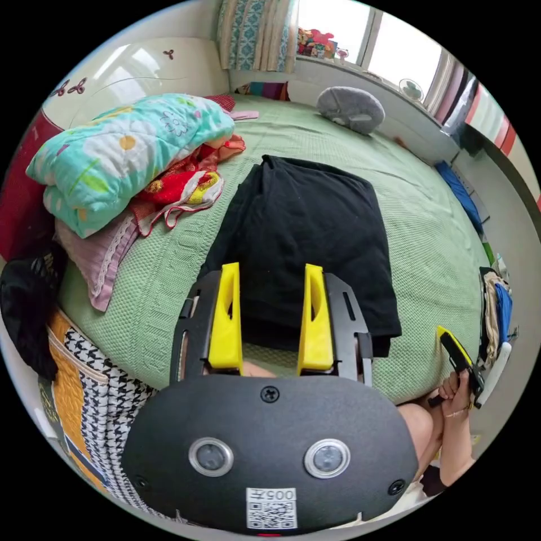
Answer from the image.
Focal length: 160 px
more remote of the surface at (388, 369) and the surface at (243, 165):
the surface at (243, 165)
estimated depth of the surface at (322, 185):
29.9 cm
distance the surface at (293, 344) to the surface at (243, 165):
43.4 cm
